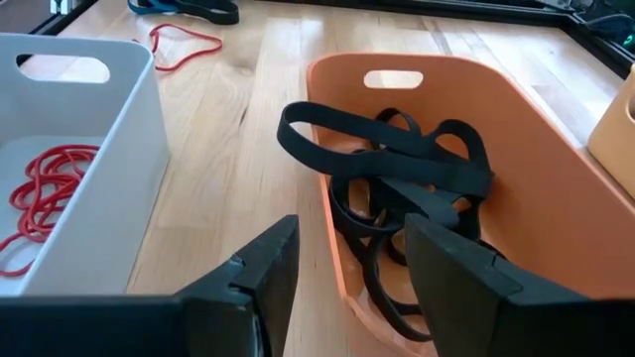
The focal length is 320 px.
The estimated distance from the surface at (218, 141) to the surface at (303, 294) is 15 cm.
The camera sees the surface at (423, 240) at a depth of 9 cm.
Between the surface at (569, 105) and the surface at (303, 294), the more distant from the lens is the surface at (569, 105).
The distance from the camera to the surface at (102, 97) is 23 cm.
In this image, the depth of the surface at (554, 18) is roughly 51 cm.
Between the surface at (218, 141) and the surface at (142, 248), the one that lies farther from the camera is the surface at (218, 141).
